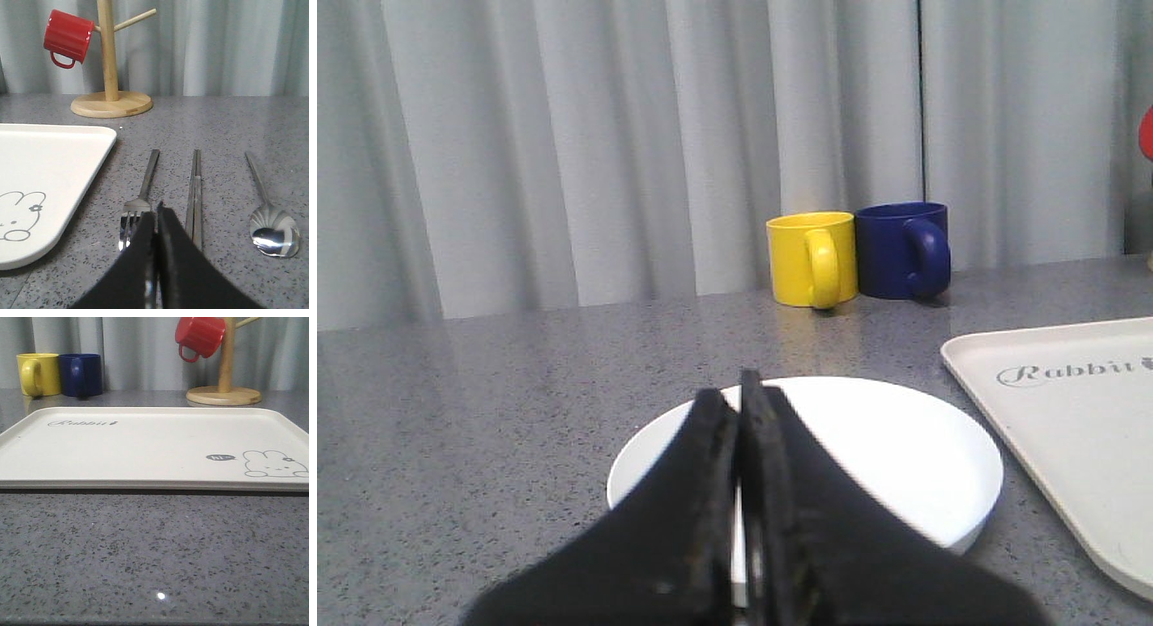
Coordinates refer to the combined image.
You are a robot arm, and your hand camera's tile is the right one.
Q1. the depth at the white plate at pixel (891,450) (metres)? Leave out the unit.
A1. 0.341

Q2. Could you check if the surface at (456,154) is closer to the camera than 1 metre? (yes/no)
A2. Yes

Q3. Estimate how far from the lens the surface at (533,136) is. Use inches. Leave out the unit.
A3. 27.7

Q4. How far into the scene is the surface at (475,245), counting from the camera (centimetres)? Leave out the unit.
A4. 72.6

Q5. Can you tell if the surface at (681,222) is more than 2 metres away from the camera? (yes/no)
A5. No

